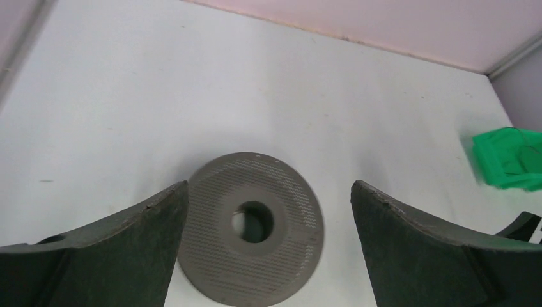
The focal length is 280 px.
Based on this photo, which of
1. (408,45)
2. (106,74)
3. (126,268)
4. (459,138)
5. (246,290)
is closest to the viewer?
(126,268)

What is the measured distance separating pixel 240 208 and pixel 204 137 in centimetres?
14.8

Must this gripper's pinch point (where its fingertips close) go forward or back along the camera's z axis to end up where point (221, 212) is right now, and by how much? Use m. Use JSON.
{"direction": "forward", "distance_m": 0.196}

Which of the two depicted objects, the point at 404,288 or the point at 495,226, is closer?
the point at 404,288

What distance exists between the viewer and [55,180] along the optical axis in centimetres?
36.8

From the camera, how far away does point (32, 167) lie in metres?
0.366

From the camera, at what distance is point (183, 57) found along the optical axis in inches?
20.72

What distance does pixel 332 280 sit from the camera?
41.4cm

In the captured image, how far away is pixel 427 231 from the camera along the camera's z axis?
0.266 ft

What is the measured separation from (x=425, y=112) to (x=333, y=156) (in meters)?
0.307

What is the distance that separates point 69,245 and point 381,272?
0.106 m

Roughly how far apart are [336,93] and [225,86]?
24.3 centimetres

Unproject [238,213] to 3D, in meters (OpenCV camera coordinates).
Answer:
(-0.053, 0.089, 0.414)

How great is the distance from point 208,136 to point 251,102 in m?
0.114

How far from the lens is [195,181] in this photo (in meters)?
0.352

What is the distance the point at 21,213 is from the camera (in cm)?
34.0

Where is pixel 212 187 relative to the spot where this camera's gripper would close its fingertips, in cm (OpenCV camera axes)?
(-7.6, 2.5, 20.5)

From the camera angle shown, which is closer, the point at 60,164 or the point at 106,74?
the point at 60,164

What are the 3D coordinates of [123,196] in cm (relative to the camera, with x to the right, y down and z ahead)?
(-20.9, 6.0, 38.3)

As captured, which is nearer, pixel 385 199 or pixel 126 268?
pixel 126 268

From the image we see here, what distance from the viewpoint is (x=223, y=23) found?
1.971 feet

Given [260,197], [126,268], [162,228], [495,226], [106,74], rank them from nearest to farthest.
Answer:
[126,268], [162,228], [260,197], [106,74], [495,226]

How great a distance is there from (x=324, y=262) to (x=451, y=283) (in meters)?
0.382

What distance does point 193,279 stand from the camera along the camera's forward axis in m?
0.303

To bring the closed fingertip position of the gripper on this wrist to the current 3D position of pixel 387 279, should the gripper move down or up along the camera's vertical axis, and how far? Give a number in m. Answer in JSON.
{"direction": "down", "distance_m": 0.029}

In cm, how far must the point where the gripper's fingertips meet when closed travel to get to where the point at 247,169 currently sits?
23.2

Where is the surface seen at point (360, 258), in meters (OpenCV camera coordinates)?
(0.141, 0.169, 0.443)
